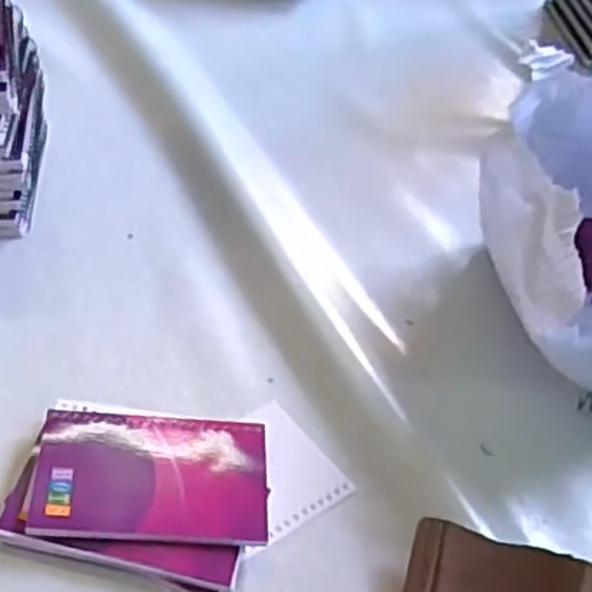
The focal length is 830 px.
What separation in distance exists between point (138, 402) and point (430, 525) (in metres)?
0.19

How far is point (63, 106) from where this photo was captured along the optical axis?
71.5cm

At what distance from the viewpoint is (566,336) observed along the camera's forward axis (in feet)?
1.63

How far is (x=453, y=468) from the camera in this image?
1.675ft

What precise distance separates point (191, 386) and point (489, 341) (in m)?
0.21

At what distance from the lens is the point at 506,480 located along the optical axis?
1.687 feet

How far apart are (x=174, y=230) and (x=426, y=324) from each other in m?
0.20

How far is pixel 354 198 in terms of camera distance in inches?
27.45

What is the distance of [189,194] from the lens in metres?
0.66

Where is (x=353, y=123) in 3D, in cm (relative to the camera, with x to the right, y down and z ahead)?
(4.9, -15.8, 79.6)

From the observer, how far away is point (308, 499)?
481 millimetres

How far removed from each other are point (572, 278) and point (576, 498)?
134mm

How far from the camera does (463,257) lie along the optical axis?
64.6 cm

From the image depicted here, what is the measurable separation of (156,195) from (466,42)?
42.7 centimetres

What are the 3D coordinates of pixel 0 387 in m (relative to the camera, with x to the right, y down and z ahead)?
(-0.185, 0.057, 0.497)

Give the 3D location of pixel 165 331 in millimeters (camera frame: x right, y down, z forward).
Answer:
(-91, 25, 561)

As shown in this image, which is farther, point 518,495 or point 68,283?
point 68,283

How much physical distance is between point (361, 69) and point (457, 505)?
20.05 inches

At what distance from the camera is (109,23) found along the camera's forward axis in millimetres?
823
